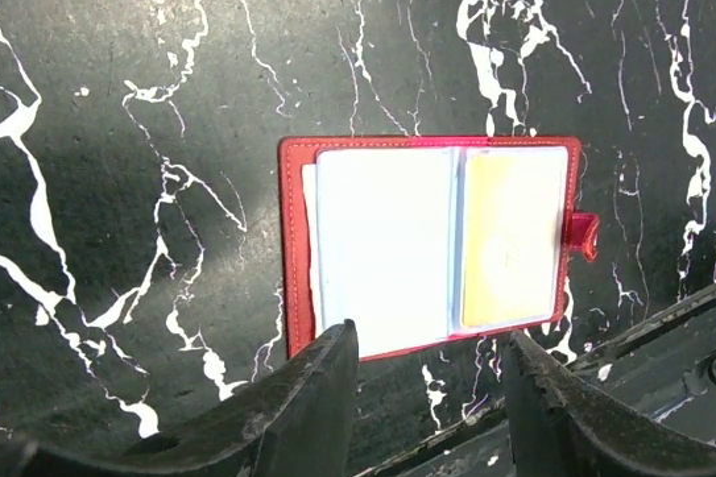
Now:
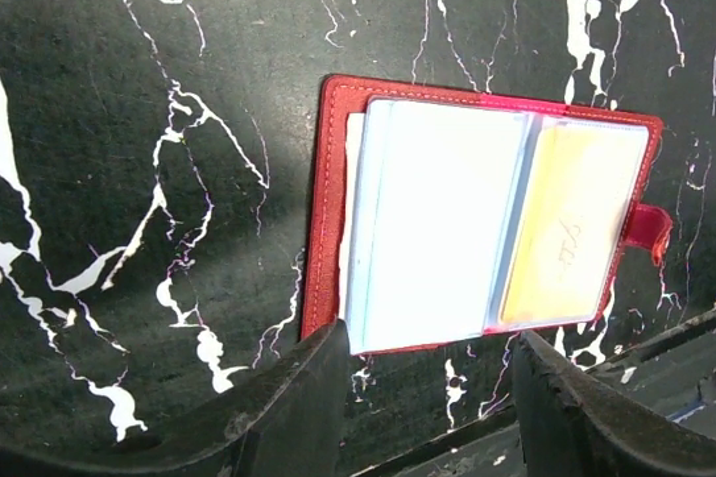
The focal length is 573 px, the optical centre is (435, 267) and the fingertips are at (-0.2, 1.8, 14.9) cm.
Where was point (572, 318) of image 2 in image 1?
[531, 319]
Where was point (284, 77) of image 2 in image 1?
[248, 144]
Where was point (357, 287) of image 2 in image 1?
[329, 305]
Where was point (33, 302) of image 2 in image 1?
[73, 337]
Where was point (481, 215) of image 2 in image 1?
[428, 235]
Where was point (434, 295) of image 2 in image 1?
[398, 307]
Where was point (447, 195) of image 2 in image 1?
[395, 222]
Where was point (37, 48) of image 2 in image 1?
[64, 145]
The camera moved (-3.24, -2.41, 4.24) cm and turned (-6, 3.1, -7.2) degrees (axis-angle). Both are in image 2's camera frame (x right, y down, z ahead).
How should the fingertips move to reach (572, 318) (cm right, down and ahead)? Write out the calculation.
Match in image 1: (531, 319)
Lens distortion: small
Without the rotation = (531, 319) rotated by (6, -3.1, 7.2) degrees = (496, 268)
Parallax in x = 496 - 572 = -76 px
Pixels from centre = 496 - 435 = 61 px
Depth = (focal length * move right - pixels from centre * move ahead) / parallax = (573 * (-3.24) - 61 * 4.24) / (-76) = (-1856.52 - 258.64) / (-76) = -2115.16 / (-76) = 27.8 cm
Right of the camera = (x - centre x) * depth / focal length = (572 - 435) * 27.8 / 573 = 6.6 cm
Down from the camera = (y - centre y) * depth / focal length = (318 - 267) * 27.8 / 573 = 2.5 cm
From the fingertips = (right, down, depth) - fingertips = (6.6, 2.5, 27.8) - (-0.2, 1.8, 14.9) = (6.8, 0.7, 12.9) cm
Is that point where the fingertips would close? no
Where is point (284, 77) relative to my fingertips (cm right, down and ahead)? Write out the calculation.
Match in image 1: (248, 144)
Lens distortion: small
Without the rotation = (248, 144) rotated by (6, -3.1, 7.2) degrees = (228, 51)
Parallax in x = 228 - 284 = -56 px
Pixels from centre = 228 - 435 = -207 px
Depth = (focal length * move right - pixels from centre * move ahead) / parallax = (573 * (-3.24) - (-207) * 4.24) / (-56) = (-1856.52 - (-877.68)) / (-56) = -978.84 / (-56) = 17.5 cm
Right of the camera = (x - centre x) * depth / focal length = (284 - 435) * 17.5 / 573 = -4.6 cm
Down from the camera = (y - centre y) * depth / focal length = (77 - 267) * 17.5 / 573 = -5.8 cm
From the fingertips = (right, down, depth) - fingertips = (-4.6, -5.8, 17.5) - (-0.2, 1.8, 14.9) = (-4.4, -7.6, 2.6) cm
Is that point where the fingertips would close? no
